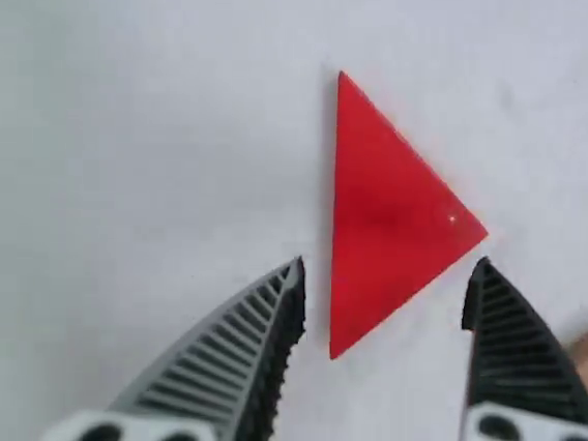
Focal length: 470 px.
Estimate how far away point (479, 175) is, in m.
0.16
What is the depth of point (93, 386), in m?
0.19
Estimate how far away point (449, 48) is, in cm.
15.2
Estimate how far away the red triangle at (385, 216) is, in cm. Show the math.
Physical size ≈ 4.8 cm
Endpoints: (334, 215), (476, 220)
Size in pixels = sqrt((476 - 334)^2 + (220 - 215)^2) = 142 px
Depth = focal length * physical size / size in pixels = 470 * 4.8 / 142 = 15.9 cm
